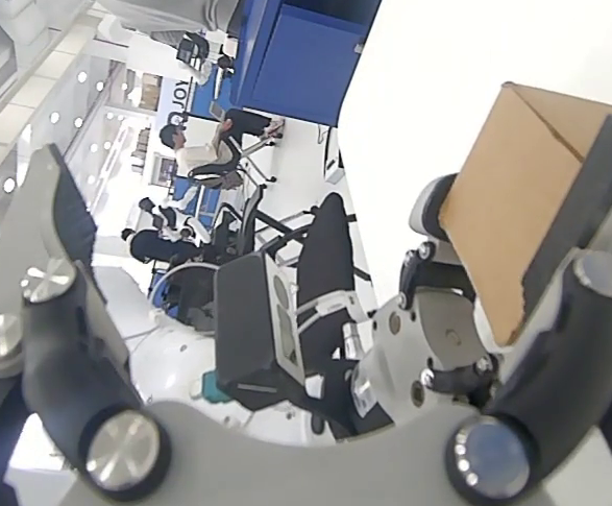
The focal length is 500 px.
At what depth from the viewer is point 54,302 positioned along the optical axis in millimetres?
82

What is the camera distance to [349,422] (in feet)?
1.024

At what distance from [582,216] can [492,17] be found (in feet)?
1.143

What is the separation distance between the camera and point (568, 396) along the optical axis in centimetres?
7.0

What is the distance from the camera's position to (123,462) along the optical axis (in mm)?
62

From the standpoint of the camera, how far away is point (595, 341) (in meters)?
0.072

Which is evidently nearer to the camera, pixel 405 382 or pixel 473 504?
pixel 473 504

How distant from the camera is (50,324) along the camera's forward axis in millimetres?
79

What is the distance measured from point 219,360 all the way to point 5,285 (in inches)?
6.32

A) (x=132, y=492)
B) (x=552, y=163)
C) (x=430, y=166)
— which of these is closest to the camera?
(x=132, y=492)

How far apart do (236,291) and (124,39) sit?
19.141 feet

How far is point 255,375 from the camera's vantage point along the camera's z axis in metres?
0.234

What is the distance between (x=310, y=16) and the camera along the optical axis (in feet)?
3.077

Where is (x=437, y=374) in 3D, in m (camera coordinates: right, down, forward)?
(0.064, 0.055, 0.259)

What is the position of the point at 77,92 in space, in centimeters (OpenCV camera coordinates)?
(-250.0, -173.0, 525.0)

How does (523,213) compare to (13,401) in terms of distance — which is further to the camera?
(523,213)

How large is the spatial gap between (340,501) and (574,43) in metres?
0.315

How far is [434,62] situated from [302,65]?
63.7 cm

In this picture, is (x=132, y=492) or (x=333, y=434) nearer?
(x=132, y=492)

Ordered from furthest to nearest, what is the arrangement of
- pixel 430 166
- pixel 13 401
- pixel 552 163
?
1. pixel 430 166
2. pixel 552 163
3. pixel 13 401

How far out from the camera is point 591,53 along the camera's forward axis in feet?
0.893

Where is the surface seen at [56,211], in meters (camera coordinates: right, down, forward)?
(-0.048, -0.008, 0.099)

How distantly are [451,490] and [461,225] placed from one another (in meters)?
0.192
